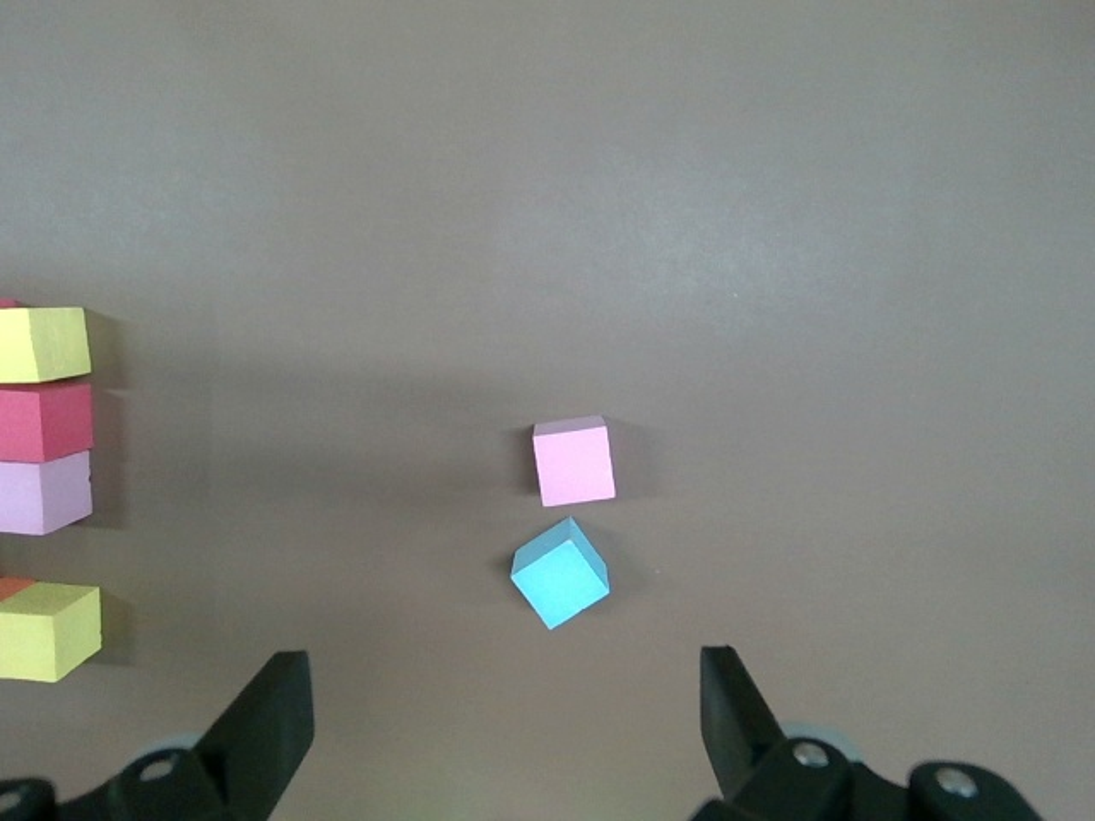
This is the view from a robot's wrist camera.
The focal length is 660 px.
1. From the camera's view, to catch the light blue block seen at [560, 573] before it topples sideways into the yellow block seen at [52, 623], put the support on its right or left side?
Left.
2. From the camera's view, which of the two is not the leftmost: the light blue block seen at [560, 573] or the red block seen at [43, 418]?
The light blue block.
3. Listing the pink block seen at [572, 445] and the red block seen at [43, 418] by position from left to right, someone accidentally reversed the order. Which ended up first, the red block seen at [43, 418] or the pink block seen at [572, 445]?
The pink block.
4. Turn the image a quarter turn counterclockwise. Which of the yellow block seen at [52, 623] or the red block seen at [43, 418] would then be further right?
The yellow block.
